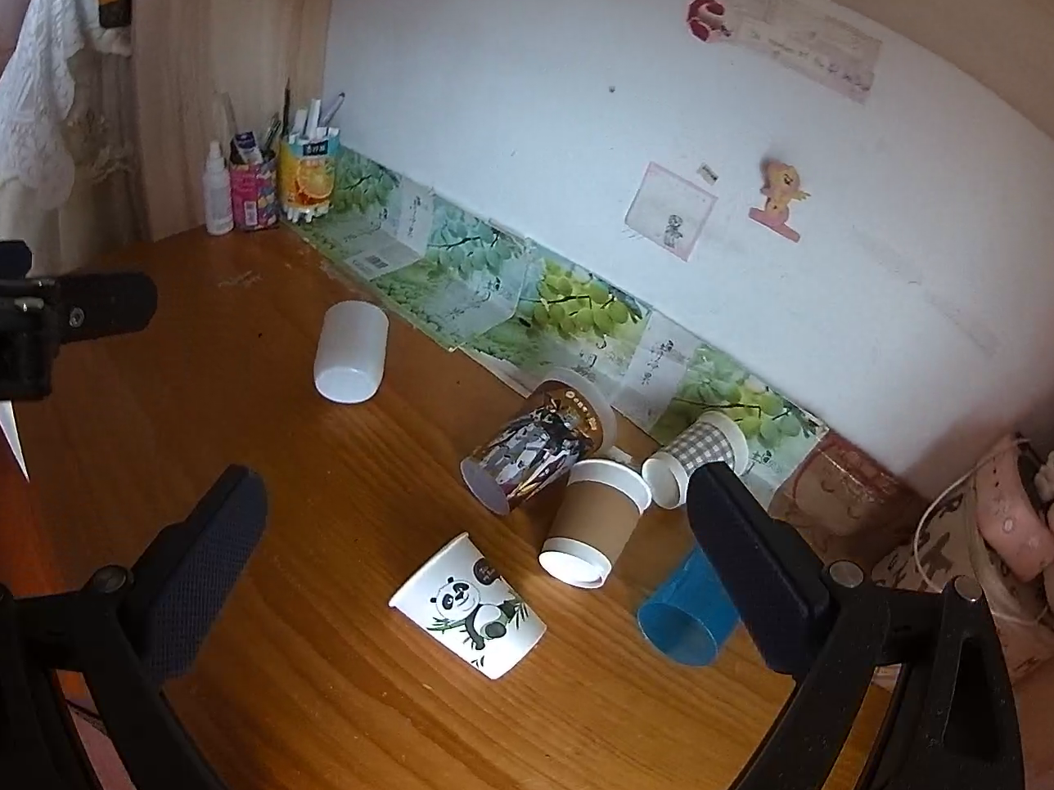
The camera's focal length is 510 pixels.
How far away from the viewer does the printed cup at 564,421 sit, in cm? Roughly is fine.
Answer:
38 centimeters
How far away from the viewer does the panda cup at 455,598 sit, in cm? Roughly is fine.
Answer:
27 centimeters
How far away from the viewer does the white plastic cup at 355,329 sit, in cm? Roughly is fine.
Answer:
45 centimeters
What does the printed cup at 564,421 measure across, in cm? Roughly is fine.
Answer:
6 centimeters
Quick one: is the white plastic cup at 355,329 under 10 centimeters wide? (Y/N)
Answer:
Y
